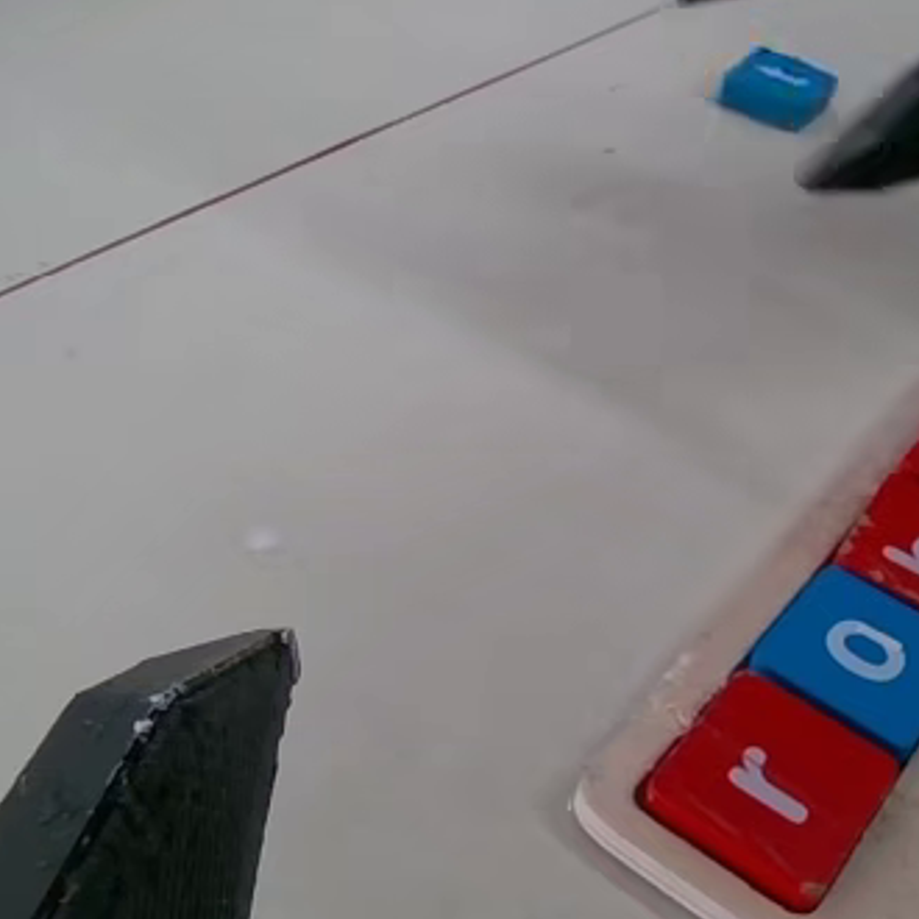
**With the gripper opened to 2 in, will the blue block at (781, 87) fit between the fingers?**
Yes.

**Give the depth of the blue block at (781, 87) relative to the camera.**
0.349 m.

